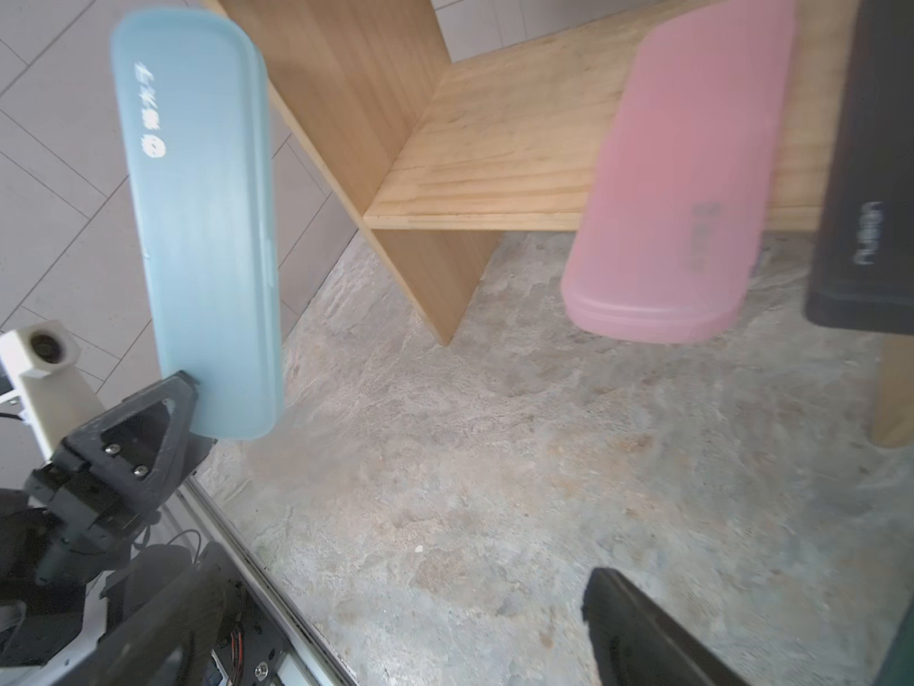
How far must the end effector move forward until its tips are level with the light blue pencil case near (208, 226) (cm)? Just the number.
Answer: 16.3
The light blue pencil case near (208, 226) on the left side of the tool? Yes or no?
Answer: Yes.
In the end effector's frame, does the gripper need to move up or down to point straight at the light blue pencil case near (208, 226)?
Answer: up
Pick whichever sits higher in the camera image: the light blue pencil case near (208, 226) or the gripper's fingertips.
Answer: The light blue pencil case near (208, 226).
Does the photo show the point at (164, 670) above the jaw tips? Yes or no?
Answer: No.
